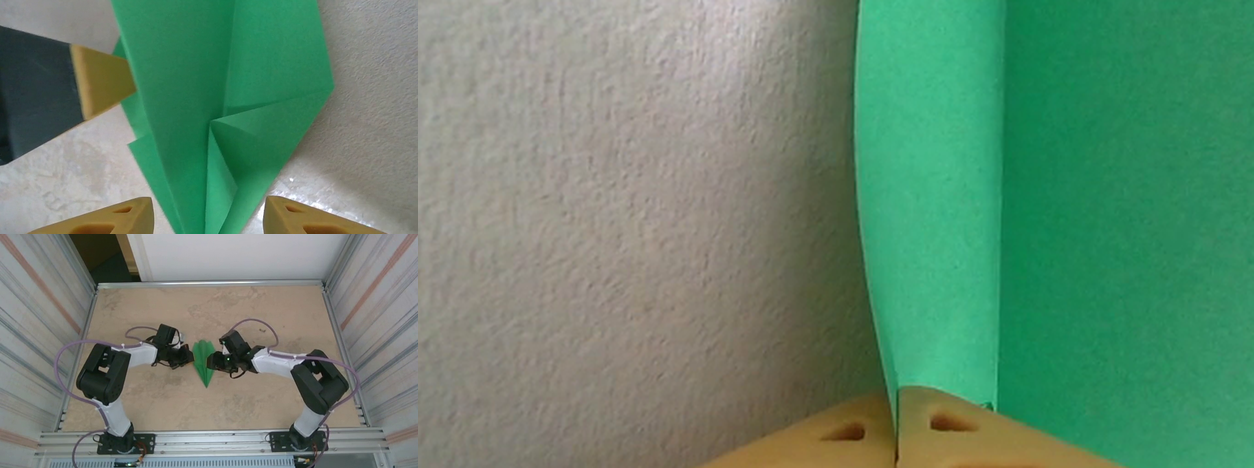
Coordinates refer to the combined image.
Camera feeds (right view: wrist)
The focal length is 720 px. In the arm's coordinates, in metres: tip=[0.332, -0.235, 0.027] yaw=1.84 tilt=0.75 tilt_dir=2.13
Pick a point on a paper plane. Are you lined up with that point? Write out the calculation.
Paper plane: pixel (1188, 130)
Going straight down, the gripper lands at: (842, 386)
Error right in the picture ≈ 0.036 m
Error up in the picture ≈ 0.038 m
Picture right, in the arm's axes = (cos(yaw), sin(yaw)) = (cos(1.84), sin(1.84)) = (-0.266, 0.964)
Picture up, in the arm's axes = (-sin(yaw), cos(yaw)) = (-0.964, -0.266)
Move = error right · picture right + error up · picture up = 0.036 · (-0.266, 0.964) + 0.038 · (-0.964, -0.266) = (-0.046, 0.025) m
Target = tip + move = (0.332, -0.235) + (-0.046, 0.025) = (0.286, -0.210) m
Distance to move = √((-0.046)² + 0.025²) = 0.052 m
Lined up (within 0.02 m)? 0.052 ≥ 0.02, so no
